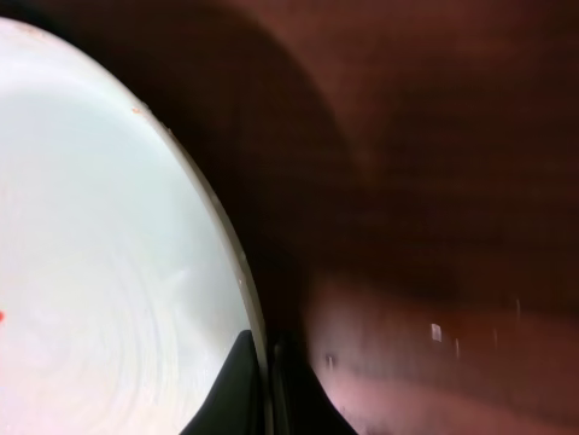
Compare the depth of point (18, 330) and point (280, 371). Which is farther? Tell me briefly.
Point (18, 330), I'd say.
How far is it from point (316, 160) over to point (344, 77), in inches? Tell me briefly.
Straight line: 1.0 in.
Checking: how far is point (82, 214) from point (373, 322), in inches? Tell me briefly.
That's roughly 3.6 in.
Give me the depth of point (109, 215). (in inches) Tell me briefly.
Depth: 4.3 in.
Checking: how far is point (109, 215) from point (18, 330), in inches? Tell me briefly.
Roughly 2.2 in in a straight line.
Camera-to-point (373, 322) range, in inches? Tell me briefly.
It's about 4.7 in away.
